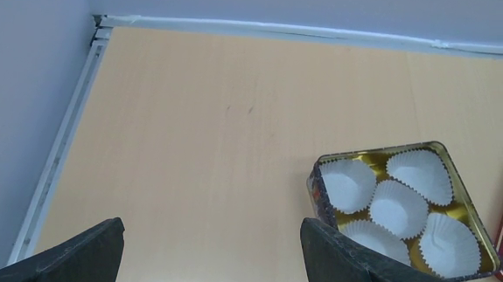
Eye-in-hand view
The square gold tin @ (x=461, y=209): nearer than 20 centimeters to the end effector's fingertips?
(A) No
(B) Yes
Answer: A
